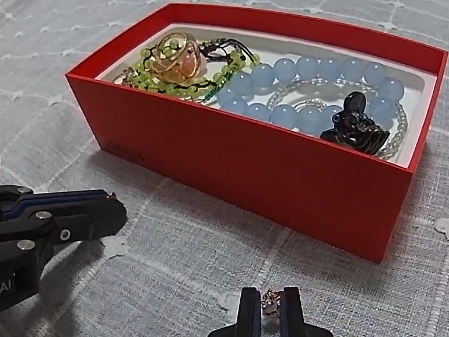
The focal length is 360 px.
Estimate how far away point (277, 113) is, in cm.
14.5
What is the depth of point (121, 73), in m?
0.187
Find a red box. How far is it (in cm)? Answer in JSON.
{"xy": [339, 195], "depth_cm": 12.8}
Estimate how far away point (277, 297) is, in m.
0.130
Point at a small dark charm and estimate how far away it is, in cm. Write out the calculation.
Pixel: (355, 129)
Endpoints: (337, 112), (384, 144)
Size in pixels = sqrt((384 - 337)^2 + (144 - 112)^2) = 57 px
Real size ≈ 2.2 cm
Distance from the camera = focal length * real size / size in pixels = 360 * 2.2 / 57 = 13.9 cm
